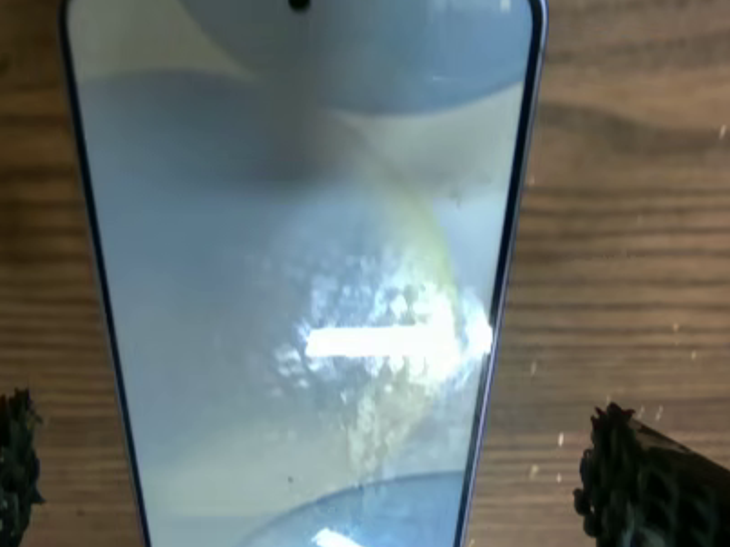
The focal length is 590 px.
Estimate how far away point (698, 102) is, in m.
0.104
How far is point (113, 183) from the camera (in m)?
0.101
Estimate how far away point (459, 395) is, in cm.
12.0
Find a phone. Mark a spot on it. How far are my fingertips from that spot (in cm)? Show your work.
Where the fingertips would meet: at (312, 442), depth ≈ 9.5 cm
Phone: at (303, 96), depth ≈ 9.5 cm
Forward = object depth - fingertip depth = 9.5 - 9.5 = 0.0 cm
Right of the fingertips ≈ -0.1 cm
Down from the fingertips ≈ -5.6 cm
Distance = √(forward² + right² + down²) = √(0.0² + (-0.1)² + (-5.6)²) = 5.6 cm
